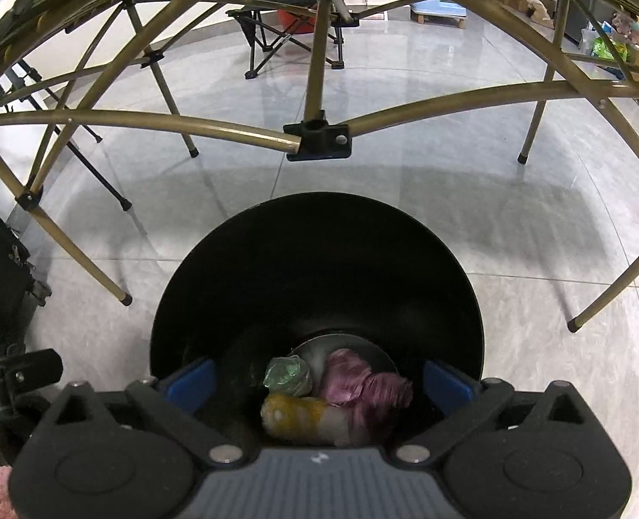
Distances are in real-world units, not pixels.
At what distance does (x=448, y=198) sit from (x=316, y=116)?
0.434 meters

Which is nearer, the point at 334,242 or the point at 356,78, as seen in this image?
the point at 334,242

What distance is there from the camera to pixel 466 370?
0.172 meters

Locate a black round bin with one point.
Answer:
(316,272)

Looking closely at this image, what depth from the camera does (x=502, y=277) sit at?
47.6 centimetres

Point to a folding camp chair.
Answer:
[286,32]

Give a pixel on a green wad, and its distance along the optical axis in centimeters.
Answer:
[288,375], 37.6 centimeters

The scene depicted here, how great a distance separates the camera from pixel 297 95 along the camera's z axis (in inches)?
33.95

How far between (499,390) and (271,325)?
29.9 centimetres

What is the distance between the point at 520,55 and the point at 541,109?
102.1cm

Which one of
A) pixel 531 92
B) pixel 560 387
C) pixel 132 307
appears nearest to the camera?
pixel 560 387

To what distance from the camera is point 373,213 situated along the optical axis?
23.5 centimetres

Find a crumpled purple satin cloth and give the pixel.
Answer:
(363, 390)

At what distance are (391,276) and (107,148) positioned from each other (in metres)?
1.108

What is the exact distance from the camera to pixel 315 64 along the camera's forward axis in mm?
244

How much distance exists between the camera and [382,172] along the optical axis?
0.637 metres

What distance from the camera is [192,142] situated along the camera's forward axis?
31.29 inches

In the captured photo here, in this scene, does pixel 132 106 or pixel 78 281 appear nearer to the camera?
pixel 78 281

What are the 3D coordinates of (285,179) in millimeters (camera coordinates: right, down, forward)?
(-71, -169, 654)

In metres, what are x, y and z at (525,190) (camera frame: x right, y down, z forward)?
(0.446, -0.160, 0.580)

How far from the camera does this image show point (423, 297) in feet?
0.827
